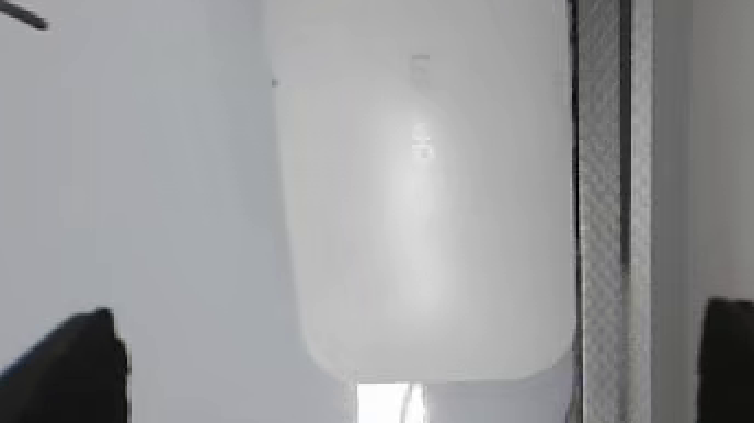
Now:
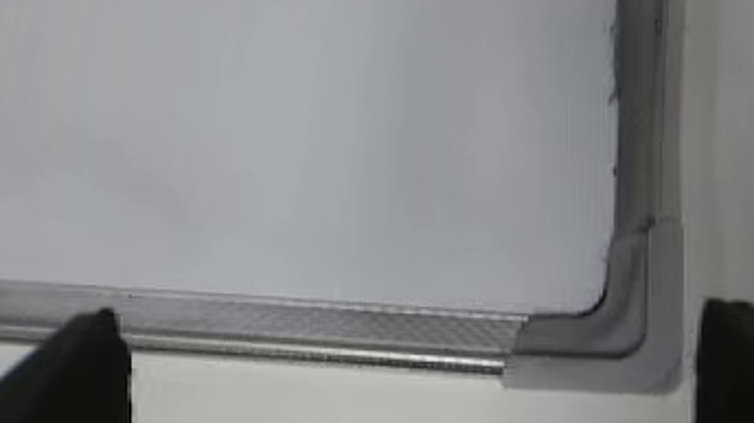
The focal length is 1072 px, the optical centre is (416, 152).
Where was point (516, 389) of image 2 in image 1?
out of view
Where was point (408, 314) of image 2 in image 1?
out of view
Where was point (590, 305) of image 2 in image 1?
out of view
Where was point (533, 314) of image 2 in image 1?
out of view
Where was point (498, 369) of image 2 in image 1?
out of view
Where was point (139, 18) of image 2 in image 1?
out of view
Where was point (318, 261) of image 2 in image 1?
out of view
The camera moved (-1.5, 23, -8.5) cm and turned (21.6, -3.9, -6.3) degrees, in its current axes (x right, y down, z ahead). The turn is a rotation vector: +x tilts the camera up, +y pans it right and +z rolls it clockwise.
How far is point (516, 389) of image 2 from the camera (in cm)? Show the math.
Match in image 1: out of view, so can't triangulate
Depth by eye: about 29.8 cm
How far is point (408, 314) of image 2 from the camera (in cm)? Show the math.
Match in image 1: out of view, so can't triangulate
Depth by eye: about 30.4 cm
